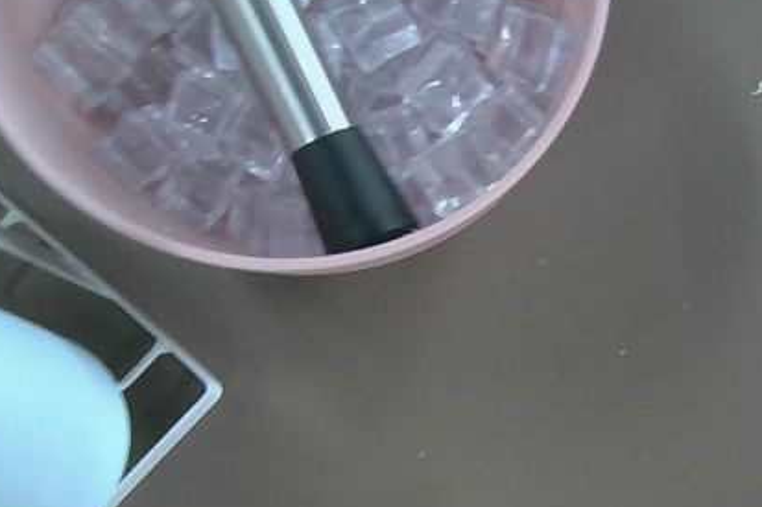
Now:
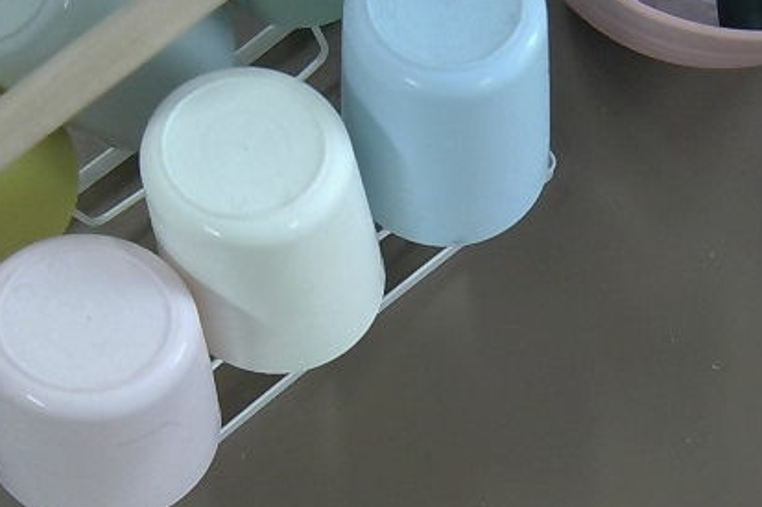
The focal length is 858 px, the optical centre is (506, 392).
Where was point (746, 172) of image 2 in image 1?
[445, 353]
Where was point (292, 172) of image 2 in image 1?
out of view
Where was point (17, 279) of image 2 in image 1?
out of view
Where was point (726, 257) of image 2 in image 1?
[435, 454]
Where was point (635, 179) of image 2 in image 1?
[319, 382]
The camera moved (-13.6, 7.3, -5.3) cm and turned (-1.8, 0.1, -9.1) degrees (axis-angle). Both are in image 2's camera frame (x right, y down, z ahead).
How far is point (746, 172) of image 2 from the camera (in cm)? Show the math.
Same point in image 1: (445, 353)
Lens distortion: small
Corrected for the turn = (445, 353) rotated by (1.8, -0.1, 9.1) degrees = (452, 317)
Shift in x = 452 - 746 = -294 px
Pixels from centre = 452 - 506 = -54 px
Depth = (focal length × move right - pixels from centre × move ahead) / shift = (858 × (-13.6) - (-54) × (-5.3)) / (-294) = (-11668.8 - 286.2) / (-294) = -11955 / (-294) = 40.7 cm
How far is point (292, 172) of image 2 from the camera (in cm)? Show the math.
Same point in image 1: out of view, so can't triangulate
Depth by eye ≈ 24.3 cm
